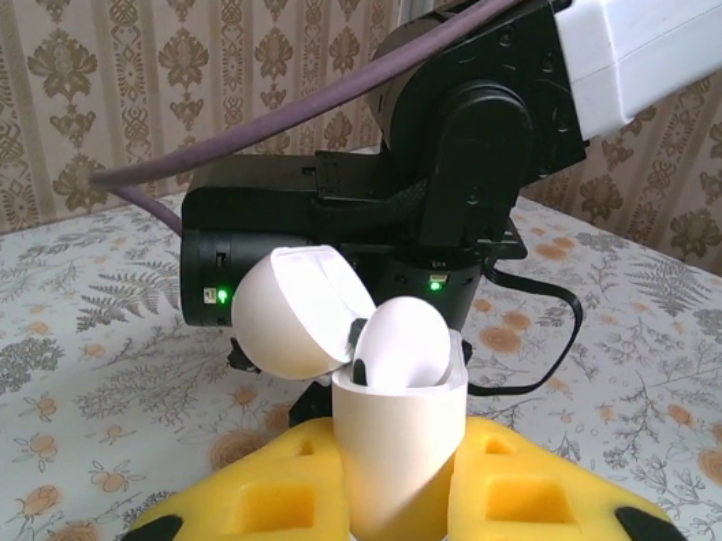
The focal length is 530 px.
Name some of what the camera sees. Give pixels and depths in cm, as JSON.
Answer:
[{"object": "lid", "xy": [290, 314], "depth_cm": 7.8}, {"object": "white charging case", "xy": [394, 454], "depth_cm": 7.7}]

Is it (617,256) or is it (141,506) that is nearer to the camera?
(141,506)

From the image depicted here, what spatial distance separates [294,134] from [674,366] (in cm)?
62.8

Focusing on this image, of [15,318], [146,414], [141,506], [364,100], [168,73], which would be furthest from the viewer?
[364,100]

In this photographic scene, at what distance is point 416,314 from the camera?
0.280 feet

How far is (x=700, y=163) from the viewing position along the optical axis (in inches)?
27.01

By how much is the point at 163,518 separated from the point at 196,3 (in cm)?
71.3

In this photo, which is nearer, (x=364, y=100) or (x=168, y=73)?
(x=168, y=73)

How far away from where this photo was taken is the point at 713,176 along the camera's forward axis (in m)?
0.682

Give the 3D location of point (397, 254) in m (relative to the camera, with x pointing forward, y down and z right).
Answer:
(0.209, -0.006, 0.014)

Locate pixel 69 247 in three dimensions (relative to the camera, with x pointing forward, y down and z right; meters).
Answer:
(0.567, -0.024, -0.304)

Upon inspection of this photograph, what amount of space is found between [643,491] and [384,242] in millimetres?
302

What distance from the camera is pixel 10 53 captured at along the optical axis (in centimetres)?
54.4

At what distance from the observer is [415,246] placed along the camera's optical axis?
0.209m

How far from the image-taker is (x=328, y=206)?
0.647ft

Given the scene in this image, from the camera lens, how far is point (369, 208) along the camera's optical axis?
7.55 inches

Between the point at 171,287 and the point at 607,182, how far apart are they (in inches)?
24.87

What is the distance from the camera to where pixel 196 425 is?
15.19 inches
